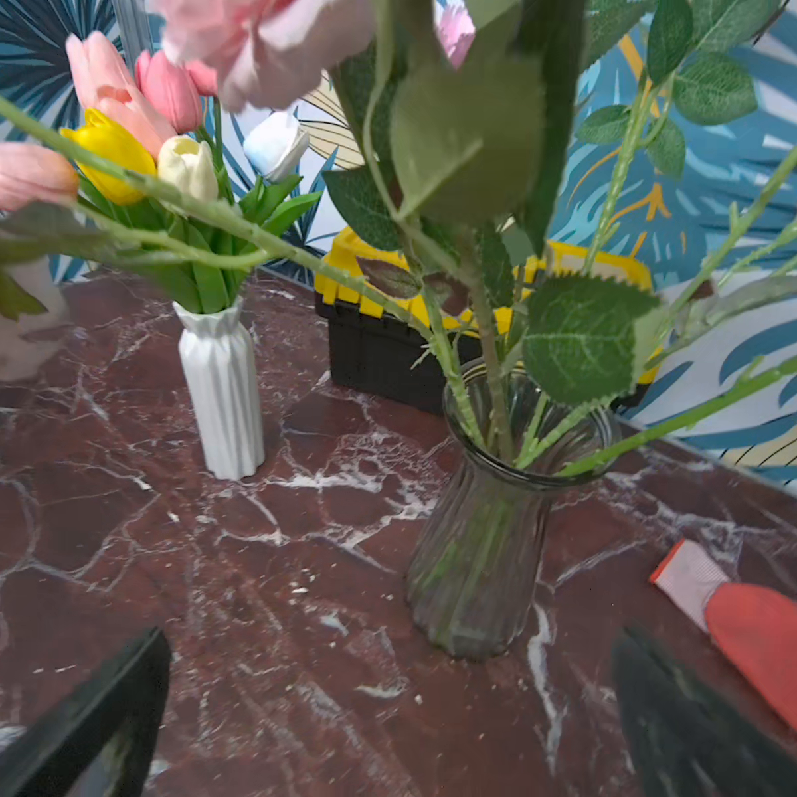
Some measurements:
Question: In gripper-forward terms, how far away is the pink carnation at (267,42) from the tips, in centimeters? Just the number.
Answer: 6.6

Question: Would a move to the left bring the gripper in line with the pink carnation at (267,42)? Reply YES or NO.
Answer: YES.

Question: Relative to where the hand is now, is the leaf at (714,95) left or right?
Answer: right

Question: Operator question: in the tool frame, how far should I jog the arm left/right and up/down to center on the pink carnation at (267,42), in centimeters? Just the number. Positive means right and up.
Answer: -2.9, 10.9

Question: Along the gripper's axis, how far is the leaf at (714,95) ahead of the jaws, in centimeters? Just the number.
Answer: 22.5

